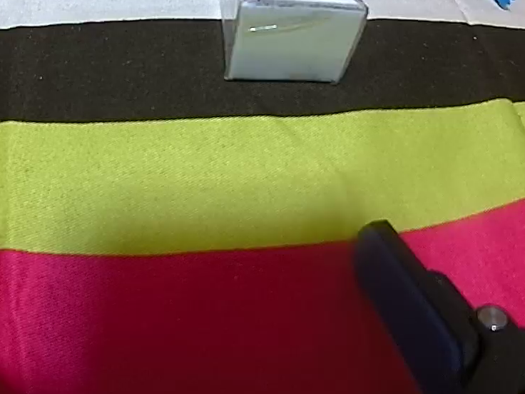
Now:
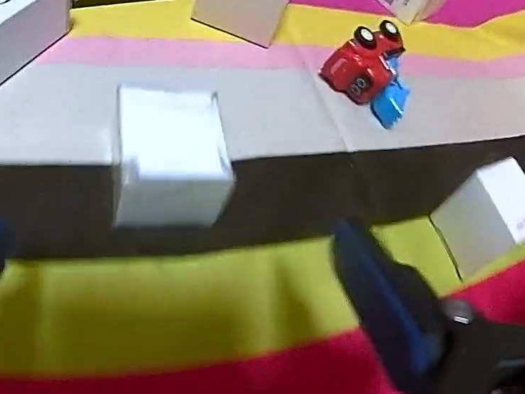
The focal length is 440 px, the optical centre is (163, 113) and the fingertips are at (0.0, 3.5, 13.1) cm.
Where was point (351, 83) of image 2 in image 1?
out of view
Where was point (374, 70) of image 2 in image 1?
out of view
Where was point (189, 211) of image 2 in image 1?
[312, 62]
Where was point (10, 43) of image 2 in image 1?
out of view
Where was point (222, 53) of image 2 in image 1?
out of view
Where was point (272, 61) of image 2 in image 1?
out of view
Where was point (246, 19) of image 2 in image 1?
out of view
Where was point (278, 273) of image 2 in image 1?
[414, 138]
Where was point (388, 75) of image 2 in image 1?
out of view
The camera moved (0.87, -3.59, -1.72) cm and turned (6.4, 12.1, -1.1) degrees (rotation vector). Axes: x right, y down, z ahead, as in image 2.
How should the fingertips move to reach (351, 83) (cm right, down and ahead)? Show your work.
Same point in image 1: out of view, so can't triangulate
Depth by eye ≈ 22.4 cm
Right of the camera ≈ 10.2 cm
Down from the camera ≈ -1.7 cm
From the fingertips = (right, down, depth) − fingertips = (10.2, -1.7, 22.4) − (0.0, 3.5, 13.1) = (10.2, -5.2, 9.3) cm
Would the fingertips close on that exact spot? no
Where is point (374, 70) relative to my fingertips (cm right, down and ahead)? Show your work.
Same point in image 1: out of view, so can't triangulate
Depth by eye ≈ 21.4 cm
Right of the camera ≈ 11.2 cm
Down from the camera ≈ -2.3 cm
From the fingertips = (right, down, depth) − fingertips = (11.2, -2.3, 21.4) − (0.0, 3.5, 13.1) = (11.2, -5.8, 8.3) cm
Would the fingertips close on that exact spot? no
